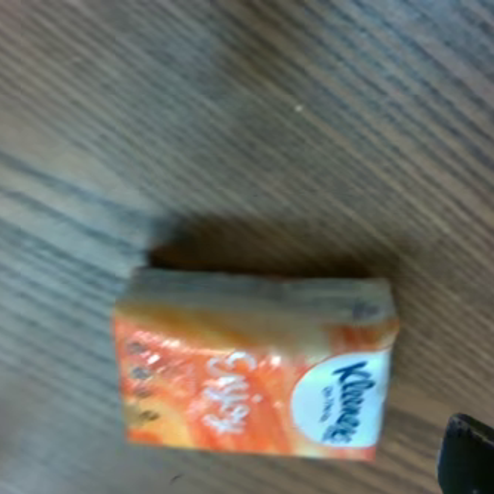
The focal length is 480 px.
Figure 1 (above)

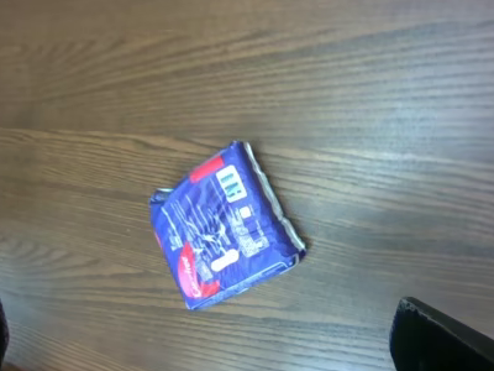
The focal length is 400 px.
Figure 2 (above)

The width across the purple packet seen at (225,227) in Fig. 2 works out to 12.6 cm.
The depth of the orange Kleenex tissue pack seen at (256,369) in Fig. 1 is 12.0 cm.
